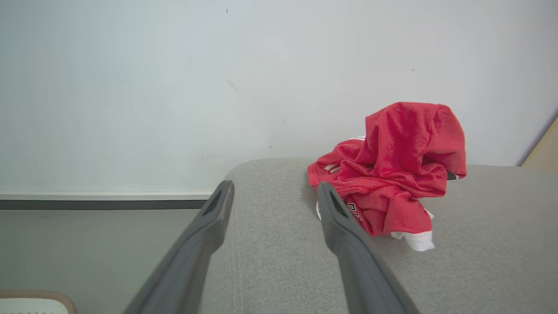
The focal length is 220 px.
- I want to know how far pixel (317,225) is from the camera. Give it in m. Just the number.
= 0.27
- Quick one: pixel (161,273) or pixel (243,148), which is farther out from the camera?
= pixel (243,148)
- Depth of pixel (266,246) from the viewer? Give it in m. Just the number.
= 0.25
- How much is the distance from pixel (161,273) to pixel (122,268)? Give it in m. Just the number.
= 0.64
